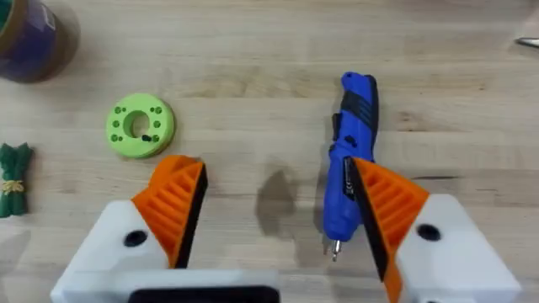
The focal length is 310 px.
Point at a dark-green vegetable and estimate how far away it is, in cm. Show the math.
Location: (15, 176)
Opposite edges: (16, 146), (16, 215)
Apparent size = 215 - 146 = 69 px
Actual size ≈ 9.2 cm
Distance = focal length × actual size / apparent size = 310 × 9.2 / 69 = 41.3 cm
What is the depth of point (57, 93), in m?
0.45
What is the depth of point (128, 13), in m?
0.46
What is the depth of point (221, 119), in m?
0.42
